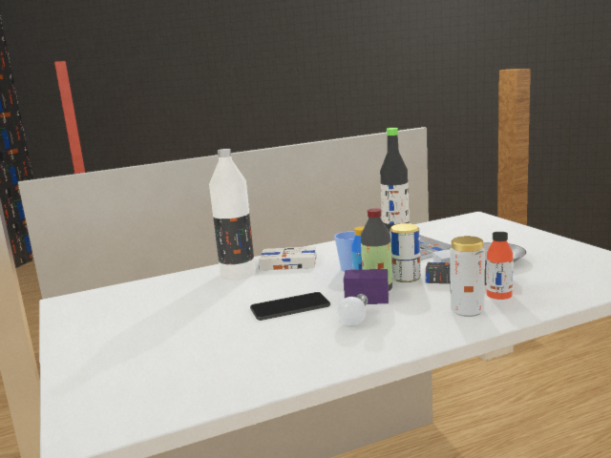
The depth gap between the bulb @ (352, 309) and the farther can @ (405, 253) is 0.20 m.
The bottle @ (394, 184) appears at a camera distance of 1.66 m.
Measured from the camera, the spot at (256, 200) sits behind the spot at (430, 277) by 0.57 m.
